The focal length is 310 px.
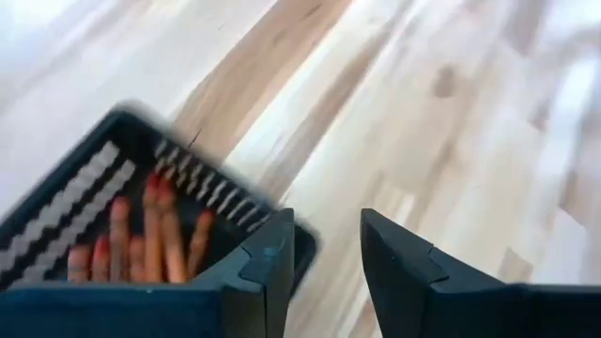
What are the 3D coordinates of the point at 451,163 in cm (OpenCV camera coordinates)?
(12.4, -0.6, 25.3)

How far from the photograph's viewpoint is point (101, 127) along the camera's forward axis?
0.127 metres

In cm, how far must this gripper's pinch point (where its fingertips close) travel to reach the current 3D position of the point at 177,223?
9.8

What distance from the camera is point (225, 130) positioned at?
0.652 ft

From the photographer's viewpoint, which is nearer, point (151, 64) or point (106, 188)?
point (106, 188)

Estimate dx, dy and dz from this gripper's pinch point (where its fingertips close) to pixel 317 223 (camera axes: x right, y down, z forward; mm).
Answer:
(0, 16, 97)

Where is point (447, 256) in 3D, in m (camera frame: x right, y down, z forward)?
(0.033, 0.020, 0.069)

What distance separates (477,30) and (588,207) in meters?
0.206

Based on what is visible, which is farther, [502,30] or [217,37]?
[502,30]

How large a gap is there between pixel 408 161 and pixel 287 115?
10.2 centimetres

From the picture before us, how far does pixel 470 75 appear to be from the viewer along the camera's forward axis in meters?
0.281

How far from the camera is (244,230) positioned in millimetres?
177

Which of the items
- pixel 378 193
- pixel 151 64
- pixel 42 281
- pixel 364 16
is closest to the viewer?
pixel 42 281

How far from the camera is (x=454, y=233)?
240mm

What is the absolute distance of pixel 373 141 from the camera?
0.233m

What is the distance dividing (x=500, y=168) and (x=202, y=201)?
254 mm

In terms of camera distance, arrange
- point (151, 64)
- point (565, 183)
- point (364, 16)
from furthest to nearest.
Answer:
point (565, 183), point (364, 16), point (151, 64)

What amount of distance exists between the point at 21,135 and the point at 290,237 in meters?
0.172

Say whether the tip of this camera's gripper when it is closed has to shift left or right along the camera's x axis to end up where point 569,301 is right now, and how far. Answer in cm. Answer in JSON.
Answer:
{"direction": "right", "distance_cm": 2.1}

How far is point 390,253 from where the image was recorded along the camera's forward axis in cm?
7.6

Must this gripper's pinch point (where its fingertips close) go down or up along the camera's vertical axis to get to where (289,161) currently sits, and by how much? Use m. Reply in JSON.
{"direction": "up", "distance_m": 0.026}

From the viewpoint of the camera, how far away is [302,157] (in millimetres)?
212

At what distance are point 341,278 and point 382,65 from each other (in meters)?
0.171

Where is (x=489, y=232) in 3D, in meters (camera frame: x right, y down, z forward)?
(0.157, 0.051, 0.252)

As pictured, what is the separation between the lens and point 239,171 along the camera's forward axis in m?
0.197

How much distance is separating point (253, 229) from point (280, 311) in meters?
0.102
